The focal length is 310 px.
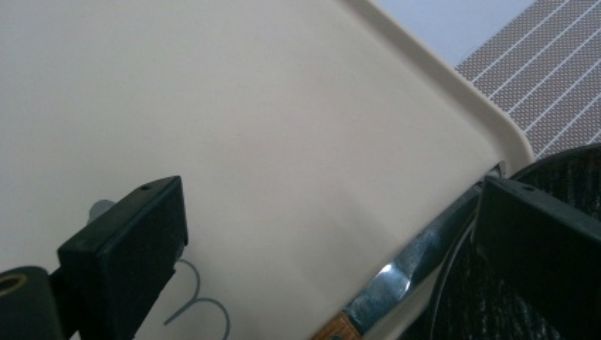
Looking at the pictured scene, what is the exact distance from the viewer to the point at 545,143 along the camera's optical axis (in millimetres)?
161

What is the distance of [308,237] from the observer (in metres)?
0.145

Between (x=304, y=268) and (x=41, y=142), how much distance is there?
150 millimetres

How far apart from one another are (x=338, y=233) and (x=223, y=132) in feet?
0.256

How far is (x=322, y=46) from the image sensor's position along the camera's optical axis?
0.586ft

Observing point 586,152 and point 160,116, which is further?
point 160,116

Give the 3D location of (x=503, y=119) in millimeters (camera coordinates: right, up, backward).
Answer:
(100, 25, -151)

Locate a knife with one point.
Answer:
(404, 272)

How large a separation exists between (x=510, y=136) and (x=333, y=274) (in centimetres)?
10.9

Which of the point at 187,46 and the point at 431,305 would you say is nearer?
the point at 431,305

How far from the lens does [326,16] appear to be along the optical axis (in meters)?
0.185

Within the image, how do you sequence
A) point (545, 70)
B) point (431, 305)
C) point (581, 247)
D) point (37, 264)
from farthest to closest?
point (545, 70) > point (37, 264) > point (431, 305) > point (581, 247)

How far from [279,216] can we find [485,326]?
0.094 metres

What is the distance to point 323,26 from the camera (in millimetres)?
183

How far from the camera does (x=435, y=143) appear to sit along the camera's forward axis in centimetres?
15.9

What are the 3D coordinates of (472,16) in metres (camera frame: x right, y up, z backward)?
(0.106, 0.094, -0.188)

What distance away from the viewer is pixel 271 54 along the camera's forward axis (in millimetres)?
177

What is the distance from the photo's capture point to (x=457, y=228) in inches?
5.67
